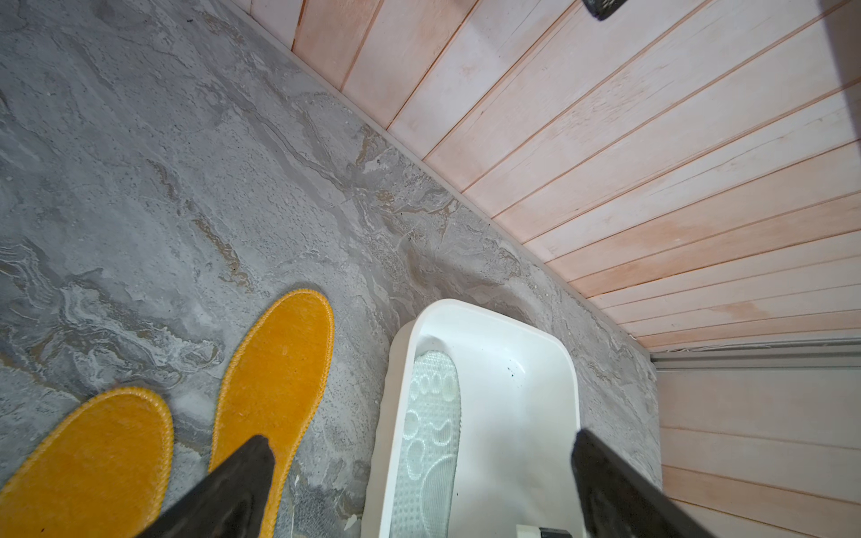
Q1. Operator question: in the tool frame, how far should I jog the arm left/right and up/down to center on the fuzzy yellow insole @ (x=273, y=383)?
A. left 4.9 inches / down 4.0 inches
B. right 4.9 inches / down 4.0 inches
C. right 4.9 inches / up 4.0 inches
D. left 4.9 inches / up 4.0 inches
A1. A

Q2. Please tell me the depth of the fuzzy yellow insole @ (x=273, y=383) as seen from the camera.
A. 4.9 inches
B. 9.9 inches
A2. B

